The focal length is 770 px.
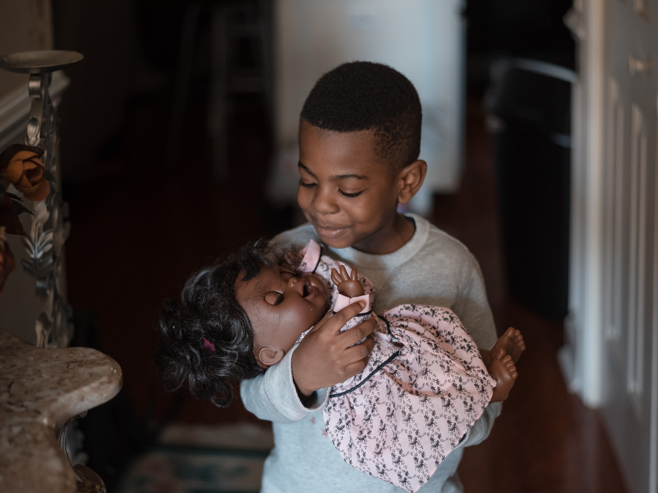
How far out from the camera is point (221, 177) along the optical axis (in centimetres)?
403

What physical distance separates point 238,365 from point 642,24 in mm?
1102

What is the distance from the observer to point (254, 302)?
94 cm

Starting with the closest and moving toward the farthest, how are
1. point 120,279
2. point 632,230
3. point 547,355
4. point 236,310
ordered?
1. point 236,310
2. point 632,230
3. point 547,355
4. point 120,279

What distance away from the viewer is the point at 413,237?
3.54 feet

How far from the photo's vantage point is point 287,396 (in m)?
0.90

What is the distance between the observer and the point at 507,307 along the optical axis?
2729 mm

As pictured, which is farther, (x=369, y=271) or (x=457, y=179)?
(x=457, y=179)

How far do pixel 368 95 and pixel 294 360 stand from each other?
33 centimetres

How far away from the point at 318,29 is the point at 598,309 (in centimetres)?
198

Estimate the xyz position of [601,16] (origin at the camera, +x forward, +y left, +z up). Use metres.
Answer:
(1.97, -0.69, 0.58)

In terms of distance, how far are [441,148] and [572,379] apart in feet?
5.45

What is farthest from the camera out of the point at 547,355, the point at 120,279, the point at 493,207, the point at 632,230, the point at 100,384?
the point at 493,207

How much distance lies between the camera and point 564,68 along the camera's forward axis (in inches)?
93.8

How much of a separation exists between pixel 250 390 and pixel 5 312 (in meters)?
0.63

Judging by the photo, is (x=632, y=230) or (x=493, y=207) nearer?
(x=632, y=230)

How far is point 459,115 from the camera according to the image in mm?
3737

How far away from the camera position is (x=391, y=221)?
106 cm

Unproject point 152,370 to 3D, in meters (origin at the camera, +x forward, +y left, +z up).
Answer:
(1.07, 0.25, -0.17)

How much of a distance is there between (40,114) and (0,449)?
59 cm

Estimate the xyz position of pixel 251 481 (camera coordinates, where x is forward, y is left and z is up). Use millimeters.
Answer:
(1928, 194, -590)

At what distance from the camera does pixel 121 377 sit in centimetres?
74
